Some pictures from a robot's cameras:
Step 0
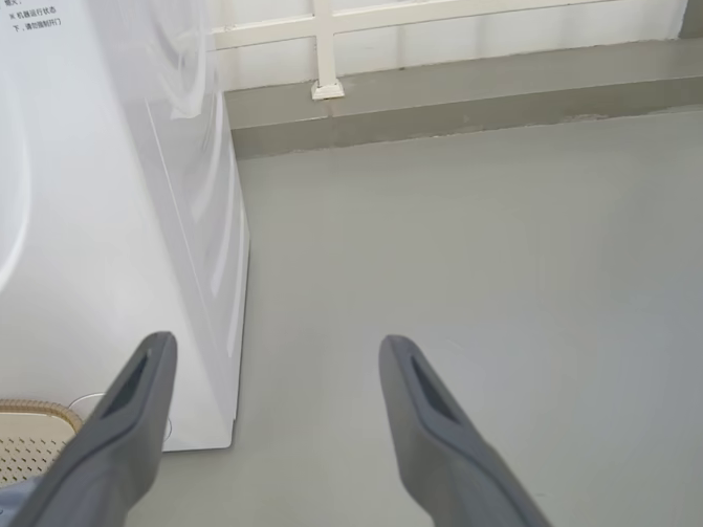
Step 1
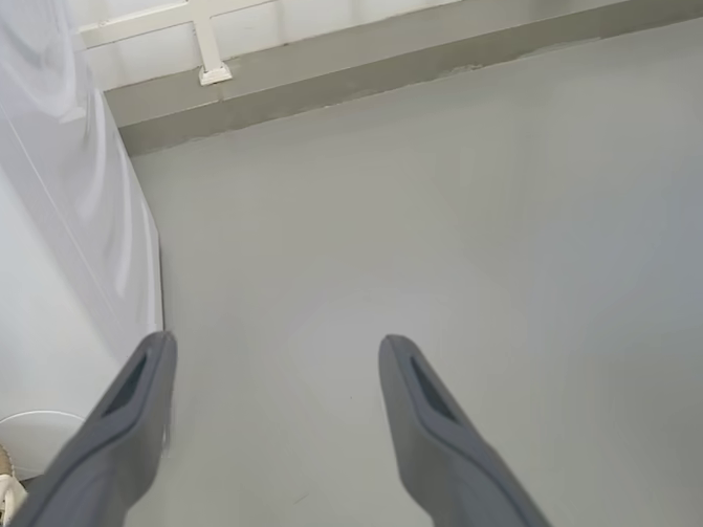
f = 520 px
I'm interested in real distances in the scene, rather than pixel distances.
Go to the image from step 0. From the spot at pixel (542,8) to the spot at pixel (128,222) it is 101.9 centimetres.
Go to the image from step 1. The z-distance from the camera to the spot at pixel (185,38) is 105.4 centimetres.
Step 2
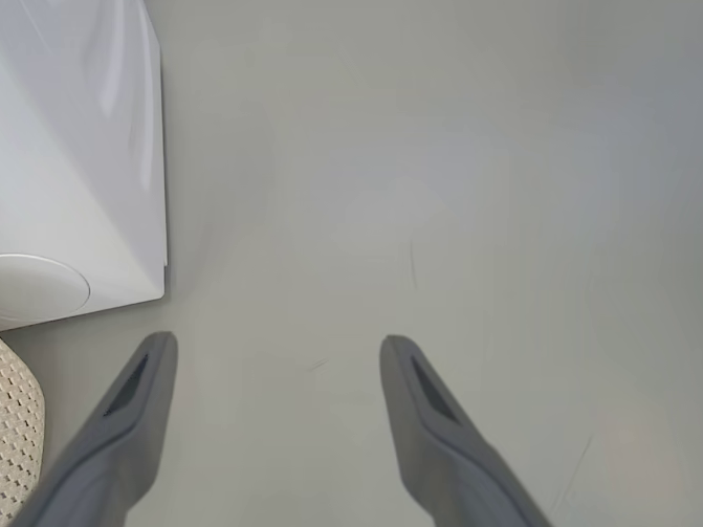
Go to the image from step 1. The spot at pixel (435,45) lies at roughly 106.3 centimetres from the camera.
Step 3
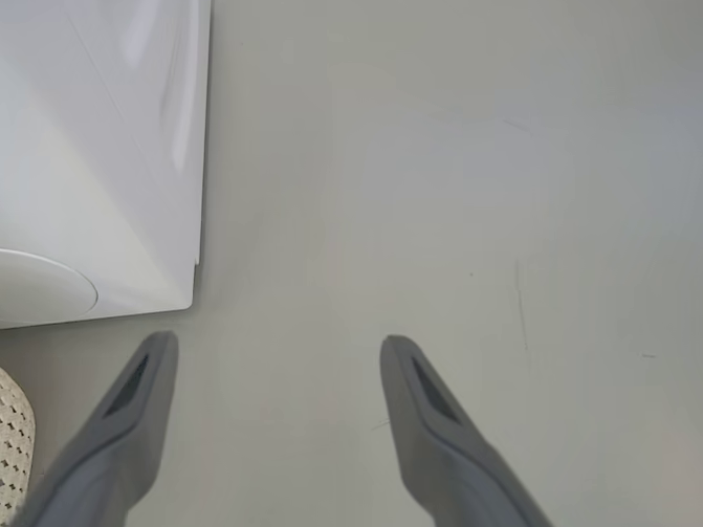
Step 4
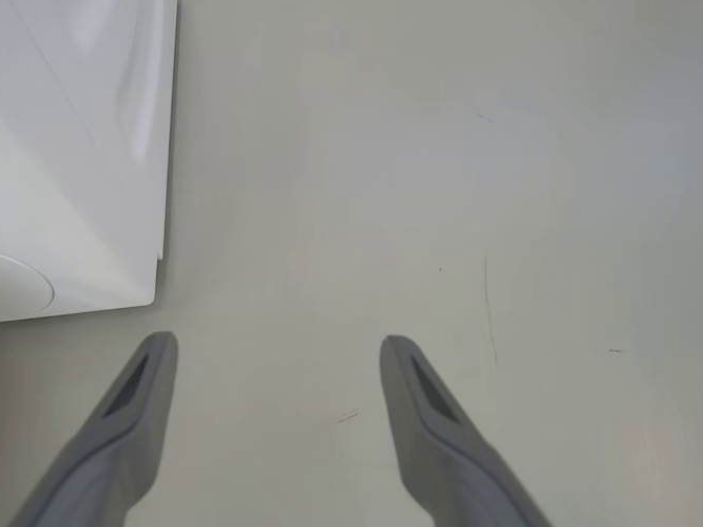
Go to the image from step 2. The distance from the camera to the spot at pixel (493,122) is 56.6 centimetres.
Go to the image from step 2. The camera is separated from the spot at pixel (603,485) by 37.7 centimetres.
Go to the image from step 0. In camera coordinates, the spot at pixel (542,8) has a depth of 107.6 centimetres.
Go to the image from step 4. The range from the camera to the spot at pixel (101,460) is 6.2 centimetres.
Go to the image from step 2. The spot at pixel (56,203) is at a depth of 32.6 centimetres.
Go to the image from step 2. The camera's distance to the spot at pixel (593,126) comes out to 55.2 centimetres.
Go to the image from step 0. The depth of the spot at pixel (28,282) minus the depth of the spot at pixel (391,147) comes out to -69.9 centimetres.
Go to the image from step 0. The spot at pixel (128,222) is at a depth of 34.6 centimetres.
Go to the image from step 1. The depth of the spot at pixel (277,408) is 55.8 centimetres.
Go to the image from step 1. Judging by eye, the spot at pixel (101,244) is 46.7 centimetres from the camera.
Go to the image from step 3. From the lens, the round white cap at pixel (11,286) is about 29.8 centimetres away.
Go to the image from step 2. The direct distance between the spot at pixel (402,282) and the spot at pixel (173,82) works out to 41.0 centimetres.
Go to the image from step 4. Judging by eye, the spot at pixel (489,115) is 43.8 centimetres from the camera.
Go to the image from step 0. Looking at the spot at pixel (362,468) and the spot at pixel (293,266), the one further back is the spot at pixel (293,266).
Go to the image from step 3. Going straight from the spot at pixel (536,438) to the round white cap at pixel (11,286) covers 34.0 centimetres.
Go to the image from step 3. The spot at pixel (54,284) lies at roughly 30.4 centimetres from the camera.
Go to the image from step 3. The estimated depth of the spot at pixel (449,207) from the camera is 40.9 centimetres.
